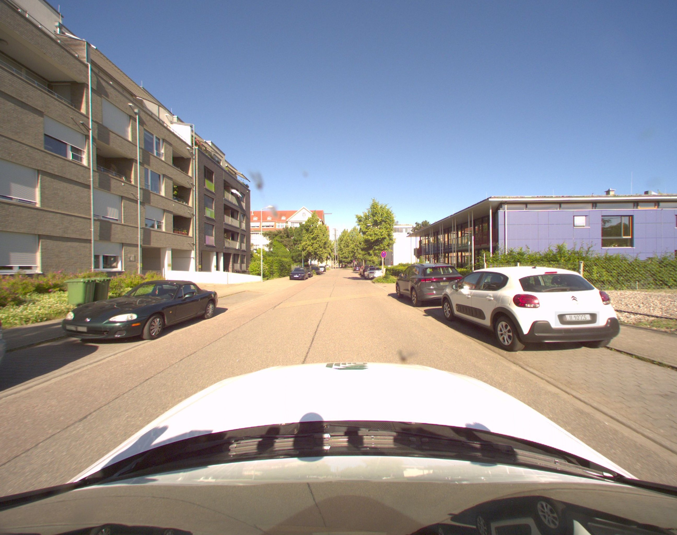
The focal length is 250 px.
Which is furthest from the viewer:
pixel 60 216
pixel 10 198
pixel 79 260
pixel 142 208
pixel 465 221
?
pixel 465 221

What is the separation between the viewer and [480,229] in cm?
2924

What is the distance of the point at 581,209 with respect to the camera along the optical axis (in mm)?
23107

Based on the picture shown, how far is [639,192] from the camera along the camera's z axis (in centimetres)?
2328

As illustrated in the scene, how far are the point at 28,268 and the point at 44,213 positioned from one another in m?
2.69

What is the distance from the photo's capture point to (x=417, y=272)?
32.2 feet

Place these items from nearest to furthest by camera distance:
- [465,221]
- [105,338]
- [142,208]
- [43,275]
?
[105,338] → [43,275] → [142,208] → [465,221]

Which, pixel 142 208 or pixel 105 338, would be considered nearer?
pixel 105 338

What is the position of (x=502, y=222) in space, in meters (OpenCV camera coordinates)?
(13.73, -3.67, 21.79)

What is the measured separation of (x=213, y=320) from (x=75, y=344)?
2.92 meters

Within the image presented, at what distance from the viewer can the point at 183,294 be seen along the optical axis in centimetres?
734

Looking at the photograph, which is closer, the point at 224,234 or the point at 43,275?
the point at 43,275

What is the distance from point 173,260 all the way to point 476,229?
108 ft

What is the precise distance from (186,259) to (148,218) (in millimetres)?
6065

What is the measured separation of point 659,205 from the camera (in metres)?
22.1

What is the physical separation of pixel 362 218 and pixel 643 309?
1943cm

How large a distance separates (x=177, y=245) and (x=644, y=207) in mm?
40830

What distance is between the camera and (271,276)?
1295 inches

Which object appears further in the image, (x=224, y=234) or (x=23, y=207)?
(x=224, y=234)

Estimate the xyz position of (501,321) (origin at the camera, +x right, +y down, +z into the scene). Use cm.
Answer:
(296, 103, 475)

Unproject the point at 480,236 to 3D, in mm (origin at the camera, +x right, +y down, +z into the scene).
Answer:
(13535, -2895, 25000)

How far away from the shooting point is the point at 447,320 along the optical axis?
7.19 m

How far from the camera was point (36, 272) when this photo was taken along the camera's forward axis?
1222 cm
